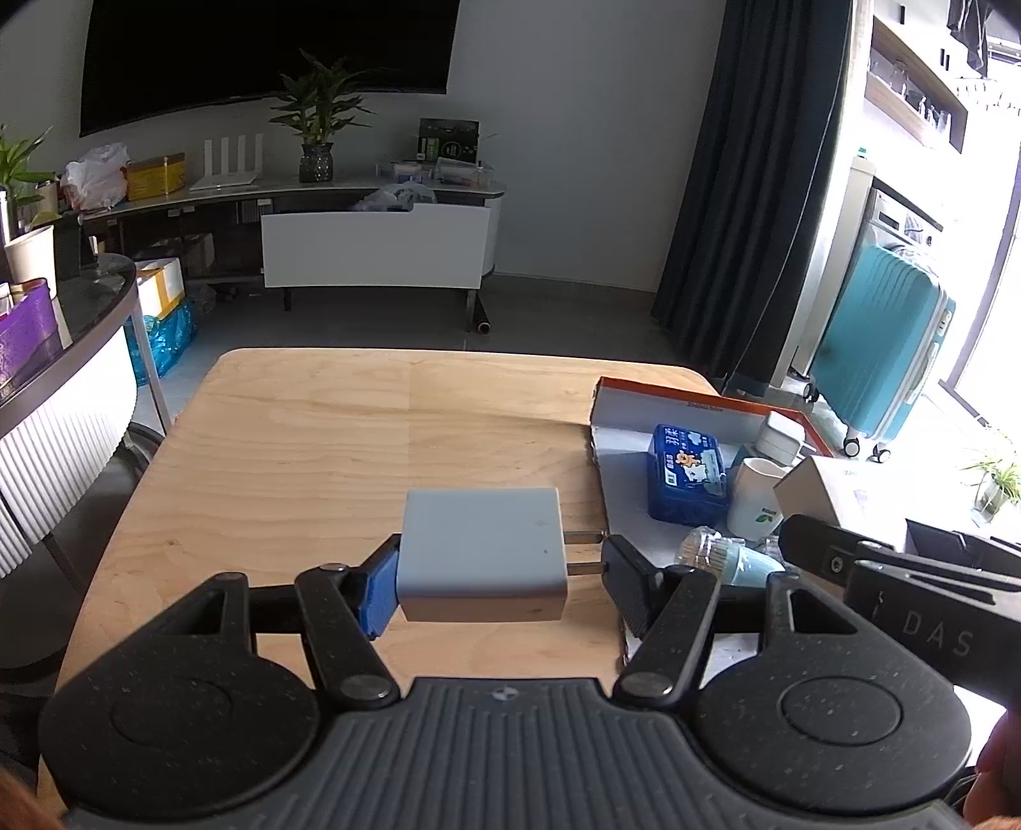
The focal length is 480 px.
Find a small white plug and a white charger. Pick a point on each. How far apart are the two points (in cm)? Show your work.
Small white plug: pixel (778, 437), depth ~ 36.9 cm
White charger: pixel (481, 553), depth ~ 13.2 cm
Gap in the image plane ~ 24.5 cm
Depth gap = 36.9 - 13.2 = 23.7 cm
Total distance = sqrt(gap in the image plane**2 + depth gap**2) = sqrt(24.5**2 + 23.7**2) = 34.1 cm
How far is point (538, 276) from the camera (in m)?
1.71
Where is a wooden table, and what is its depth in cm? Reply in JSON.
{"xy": [357, 440], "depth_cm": 37.9}
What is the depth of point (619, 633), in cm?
26.9
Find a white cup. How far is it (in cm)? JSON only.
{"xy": [756, 495], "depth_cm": 31.4}
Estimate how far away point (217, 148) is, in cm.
114.5
